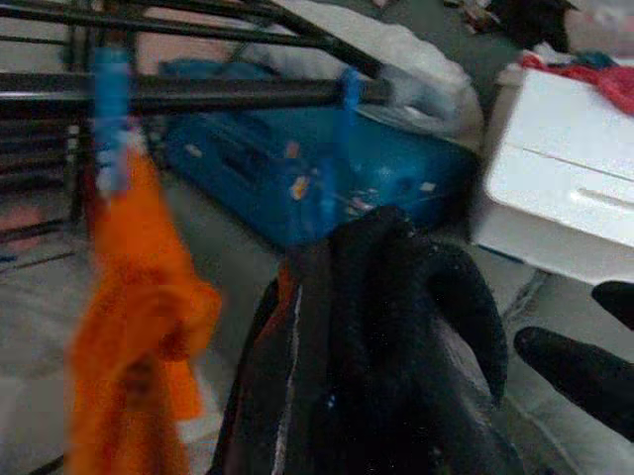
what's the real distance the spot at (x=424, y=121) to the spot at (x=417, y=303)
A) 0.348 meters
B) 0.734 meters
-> B
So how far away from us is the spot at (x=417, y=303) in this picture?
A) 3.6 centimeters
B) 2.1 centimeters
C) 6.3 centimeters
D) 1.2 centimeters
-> C
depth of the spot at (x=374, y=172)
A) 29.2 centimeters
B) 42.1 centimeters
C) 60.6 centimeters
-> C
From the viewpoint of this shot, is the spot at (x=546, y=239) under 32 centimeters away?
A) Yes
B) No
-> B
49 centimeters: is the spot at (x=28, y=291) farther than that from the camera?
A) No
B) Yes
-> B
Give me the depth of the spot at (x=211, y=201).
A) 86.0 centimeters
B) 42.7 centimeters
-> A
